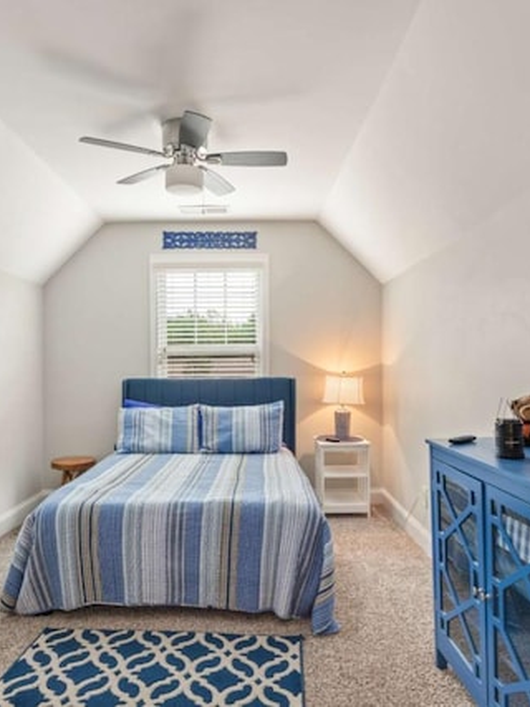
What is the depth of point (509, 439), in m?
1.726
